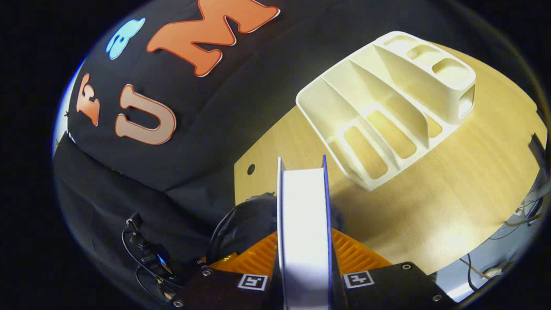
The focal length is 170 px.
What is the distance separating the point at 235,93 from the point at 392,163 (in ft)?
1.871

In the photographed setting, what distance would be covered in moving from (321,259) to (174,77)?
2.165 feet

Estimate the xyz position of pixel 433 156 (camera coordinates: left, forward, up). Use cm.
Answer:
(-31.9, 23.2, 0.1)

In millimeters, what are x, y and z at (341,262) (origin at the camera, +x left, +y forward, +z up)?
(-37, 77, -75)

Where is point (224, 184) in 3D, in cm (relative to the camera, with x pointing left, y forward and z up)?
(31.1, 97.1, -19.5)

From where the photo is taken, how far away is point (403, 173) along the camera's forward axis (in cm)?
27.6

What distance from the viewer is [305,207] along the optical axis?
0.114 meters

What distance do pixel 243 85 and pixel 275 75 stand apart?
0.123 metres

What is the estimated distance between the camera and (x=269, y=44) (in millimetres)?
449

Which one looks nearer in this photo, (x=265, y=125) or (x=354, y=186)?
(x=354, y=186)

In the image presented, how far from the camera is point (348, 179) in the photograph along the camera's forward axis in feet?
1.254

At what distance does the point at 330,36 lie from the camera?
17.55 inches

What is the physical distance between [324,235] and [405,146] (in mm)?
333

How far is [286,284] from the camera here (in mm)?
83

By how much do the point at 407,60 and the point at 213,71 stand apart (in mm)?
555

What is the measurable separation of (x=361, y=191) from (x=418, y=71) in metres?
0.322

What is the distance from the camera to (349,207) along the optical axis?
1.126ft

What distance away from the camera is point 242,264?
0.084m

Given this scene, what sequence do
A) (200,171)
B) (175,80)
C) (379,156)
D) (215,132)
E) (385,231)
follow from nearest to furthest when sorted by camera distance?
(385,231) < (379,156) < (175,80) < (215,132) < (200,171)

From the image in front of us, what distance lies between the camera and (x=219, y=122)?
670 millimetres

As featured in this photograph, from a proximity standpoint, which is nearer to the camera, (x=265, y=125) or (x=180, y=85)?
(x=180, y=85)

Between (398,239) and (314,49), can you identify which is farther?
(314,49)

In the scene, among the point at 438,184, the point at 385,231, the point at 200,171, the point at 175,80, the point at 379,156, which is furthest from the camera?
the point at 200,171
